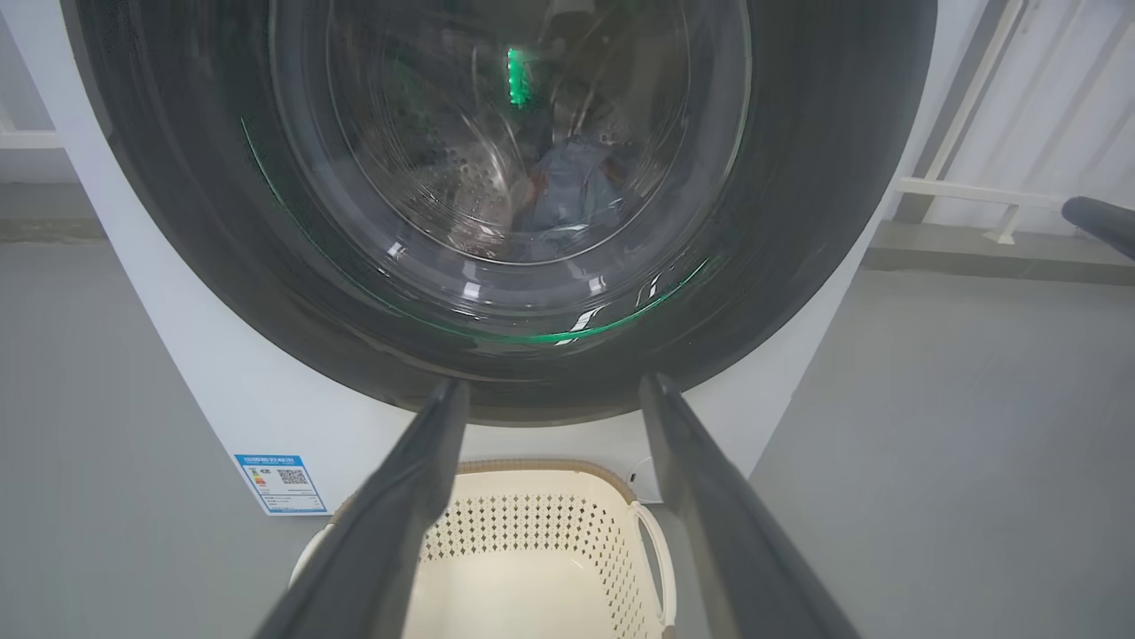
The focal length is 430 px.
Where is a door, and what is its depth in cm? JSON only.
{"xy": [799, 222], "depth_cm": 28.4}
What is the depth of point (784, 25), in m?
0.234
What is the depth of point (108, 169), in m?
0.256
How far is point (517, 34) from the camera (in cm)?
26.8
